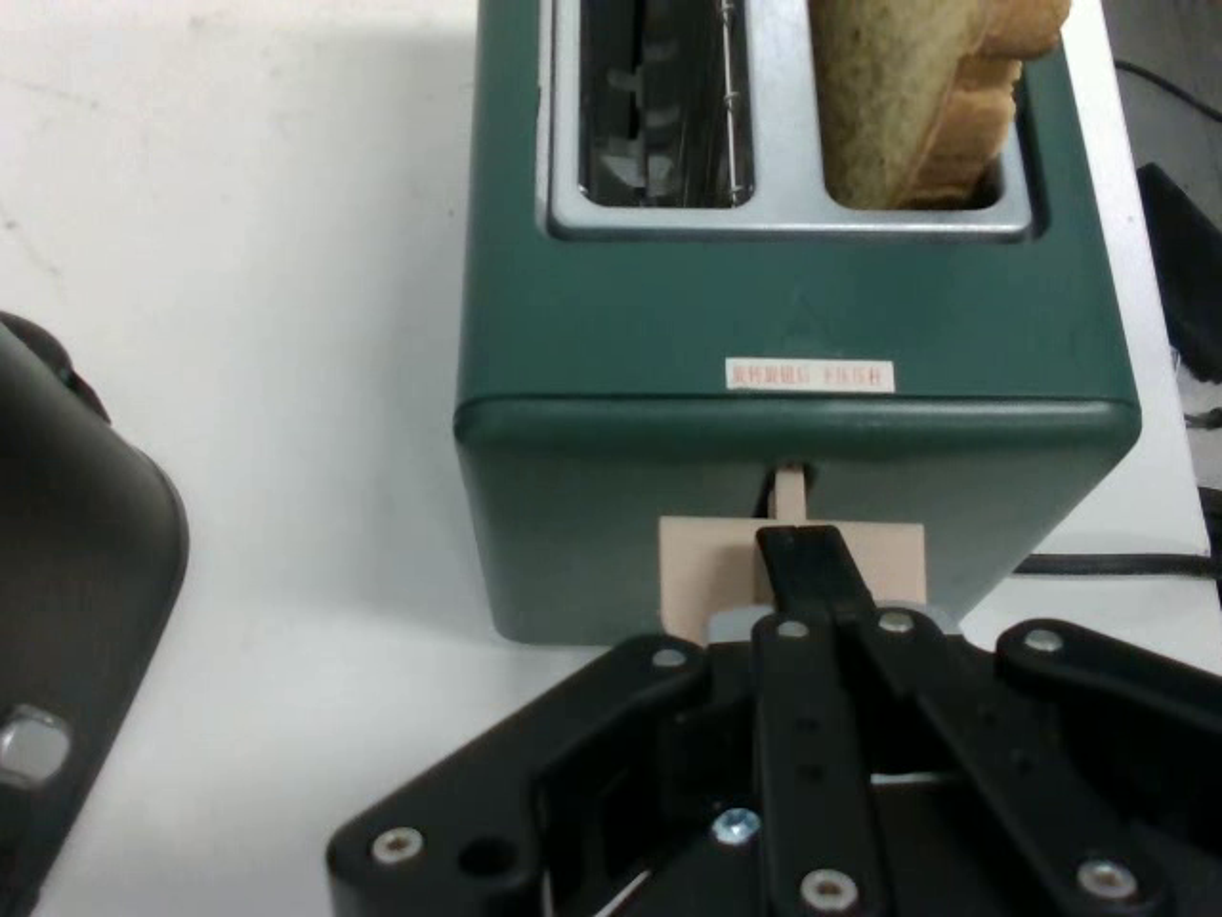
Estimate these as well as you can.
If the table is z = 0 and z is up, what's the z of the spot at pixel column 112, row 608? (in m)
0.037m.

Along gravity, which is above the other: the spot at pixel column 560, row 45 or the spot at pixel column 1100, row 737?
The spot at pixel column 1100, row 737.

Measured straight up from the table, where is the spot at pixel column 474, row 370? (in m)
0.152m.

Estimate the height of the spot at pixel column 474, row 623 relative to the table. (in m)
0.000m.

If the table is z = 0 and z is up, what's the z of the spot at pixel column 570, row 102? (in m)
0.155m.

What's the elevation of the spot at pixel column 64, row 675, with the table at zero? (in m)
0.044m.

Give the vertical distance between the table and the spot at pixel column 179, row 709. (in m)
0.000m.

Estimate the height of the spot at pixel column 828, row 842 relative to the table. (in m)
0.233m.

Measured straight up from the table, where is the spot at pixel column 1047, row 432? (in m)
0.151m.

